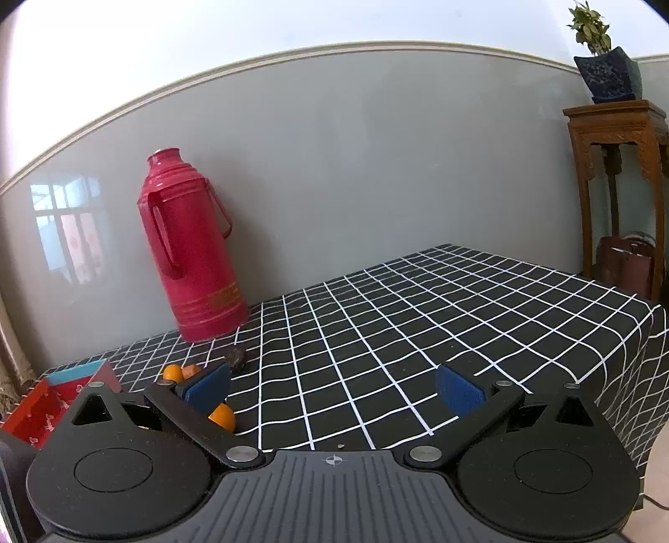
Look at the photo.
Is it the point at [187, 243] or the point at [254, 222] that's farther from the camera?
The point at [254, 222] is further.

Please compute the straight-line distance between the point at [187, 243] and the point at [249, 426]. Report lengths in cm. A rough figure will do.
About 35 cm.

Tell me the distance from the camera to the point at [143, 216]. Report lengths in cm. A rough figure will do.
I'd estimate 48 cm.

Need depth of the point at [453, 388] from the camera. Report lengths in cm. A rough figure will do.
About 11 cm from the camera.

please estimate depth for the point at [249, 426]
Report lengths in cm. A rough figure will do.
Somewhere near 28 cm.

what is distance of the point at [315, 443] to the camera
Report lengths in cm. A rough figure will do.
25 cm from the camera.

